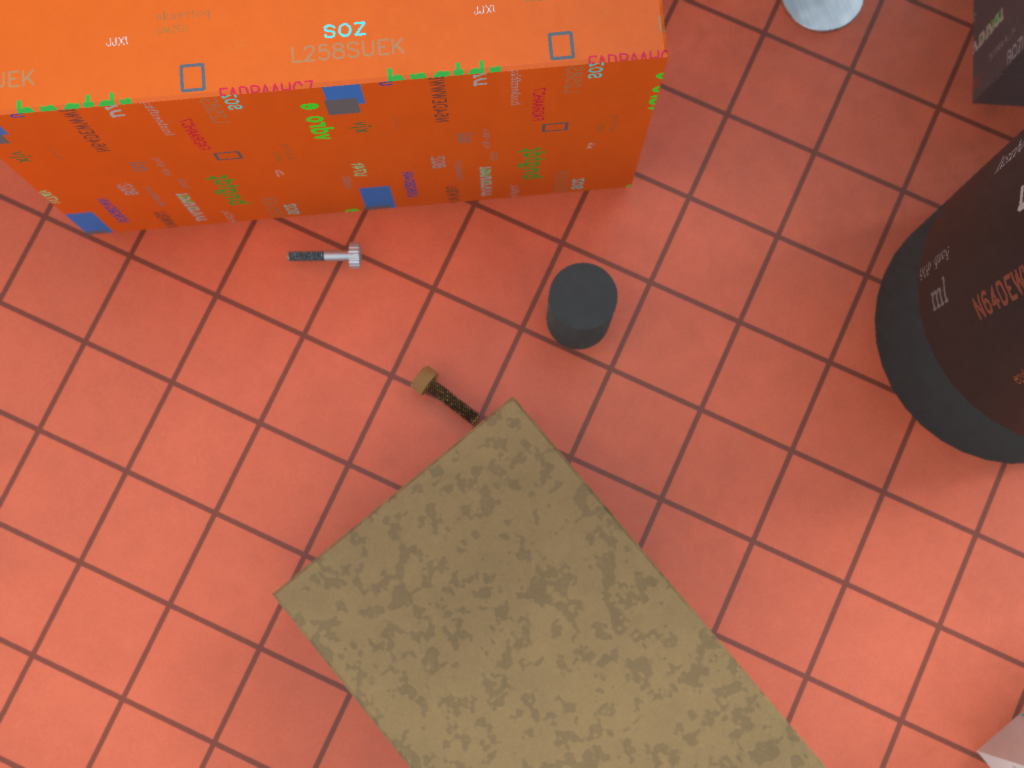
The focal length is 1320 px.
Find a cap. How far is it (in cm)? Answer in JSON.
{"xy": [581, 305], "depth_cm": 34.1}
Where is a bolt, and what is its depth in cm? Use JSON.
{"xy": [331, 255], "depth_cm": 36.6}
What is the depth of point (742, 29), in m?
0.382
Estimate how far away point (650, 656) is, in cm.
31.9
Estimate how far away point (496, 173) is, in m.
0.351
